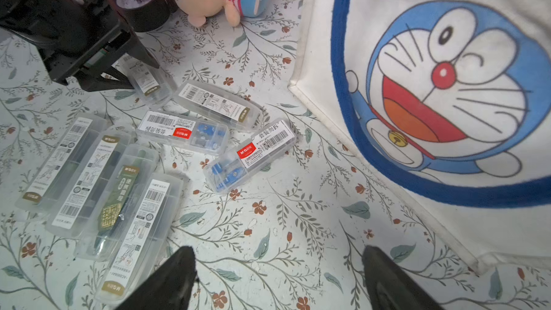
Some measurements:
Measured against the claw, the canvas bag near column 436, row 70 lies right.
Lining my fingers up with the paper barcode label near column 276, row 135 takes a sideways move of 0.6 centimeters to the left.
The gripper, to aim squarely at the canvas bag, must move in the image up.
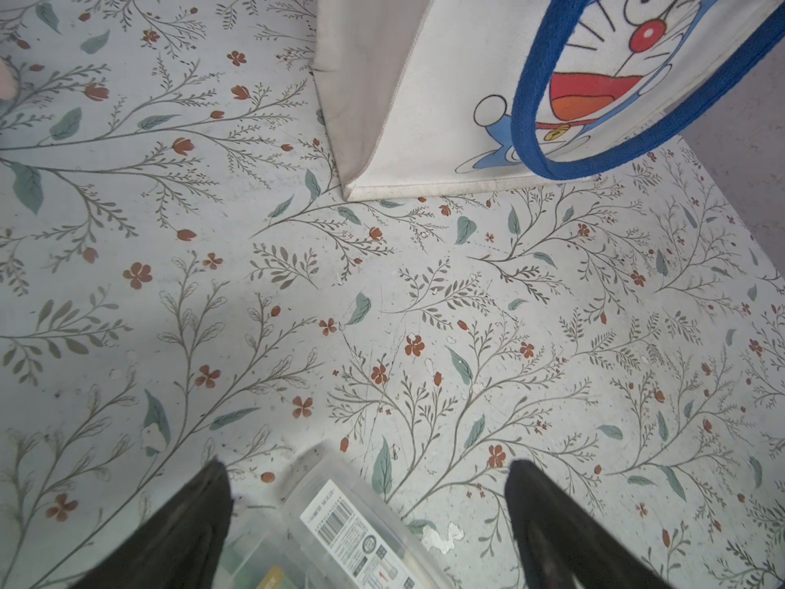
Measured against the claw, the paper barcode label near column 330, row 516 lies left.
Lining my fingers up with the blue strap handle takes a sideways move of 19.1 centimeters to the right.
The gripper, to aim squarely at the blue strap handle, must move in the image up.
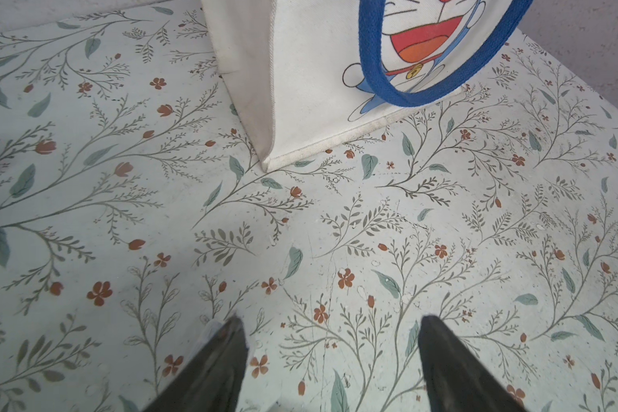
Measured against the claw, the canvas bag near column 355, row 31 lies right.
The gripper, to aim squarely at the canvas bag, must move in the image up.
